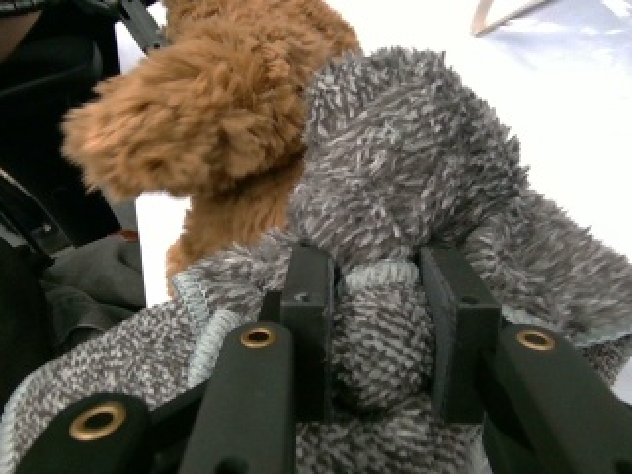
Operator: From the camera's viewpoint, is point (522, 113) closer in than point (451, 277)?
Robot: no
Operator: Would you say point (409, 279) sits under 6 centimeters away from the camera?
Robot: no
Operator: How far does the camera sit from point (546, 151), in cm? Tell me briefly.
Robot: Depth: 25.8 centimeters.
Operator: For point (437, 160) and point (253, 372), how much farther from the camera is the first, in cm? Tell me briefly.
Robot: Close to 3.9 centimeters.
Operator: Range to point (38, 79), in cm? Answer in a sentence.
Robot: It's 40.2 centimeters away.
